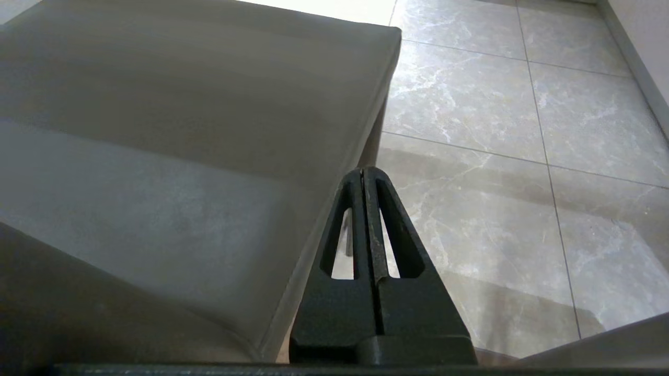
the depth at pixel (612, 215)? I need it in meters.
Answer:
0.958 m
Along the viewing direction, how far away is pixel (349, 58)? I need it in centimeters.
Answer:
34.1 cm
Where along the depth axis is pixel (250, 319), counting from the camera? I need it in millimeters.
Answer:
175 mm
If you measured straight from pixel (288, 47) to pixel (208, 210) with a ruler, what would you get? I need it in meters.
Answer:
0.210 m
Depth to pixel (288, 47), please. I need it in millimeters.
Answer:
348 mm
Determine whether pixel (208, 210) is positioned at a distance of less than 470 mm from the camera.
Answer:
yes
